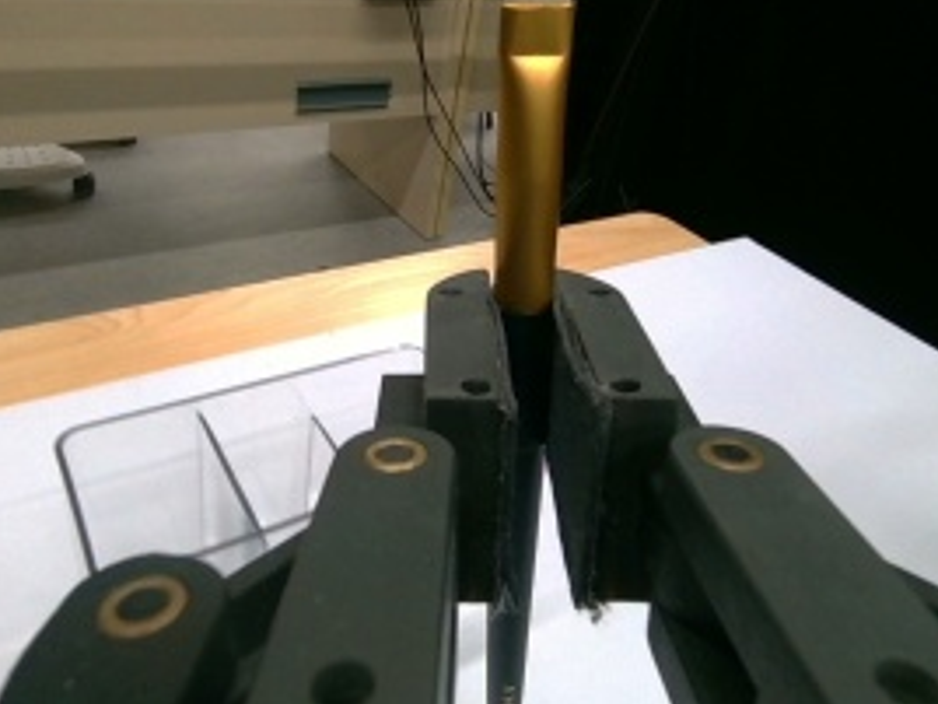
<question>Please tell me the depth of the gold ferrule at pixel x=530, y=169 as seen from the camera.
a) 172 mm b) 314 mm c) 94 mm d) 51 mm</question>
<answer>c</answer>
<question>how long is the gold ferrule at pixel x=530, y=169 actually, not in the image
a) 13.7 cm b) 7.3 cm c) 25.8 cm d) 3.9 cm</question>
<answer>d</answer>
